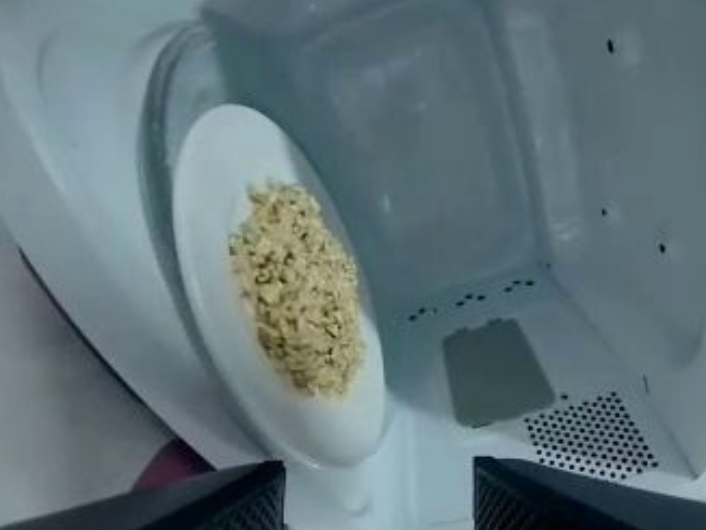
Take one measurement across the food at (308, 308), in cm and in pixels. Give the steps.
Actual size ≈ 8.6 cm
Endpoints: (262, 189), (342, 394)
Size in the image = sqrt((342 - 262)^2 + (394 - 189)^2) = 220 px
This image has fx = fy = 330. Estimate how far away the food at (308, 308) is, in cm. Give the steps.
Depth = focal length * actual size / size in the image = 330 * 8.6 / 220 = 12.9 cm
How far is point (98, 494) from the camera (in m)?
0.074
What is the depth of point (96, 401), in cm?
8.5
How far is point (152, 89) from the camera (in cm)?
8.1
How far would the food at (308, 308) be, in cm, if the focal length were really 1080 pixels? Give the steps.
Depth = focal length * actual size / size in the image = 1080 * 8.6 / 220 = 42.2 cm
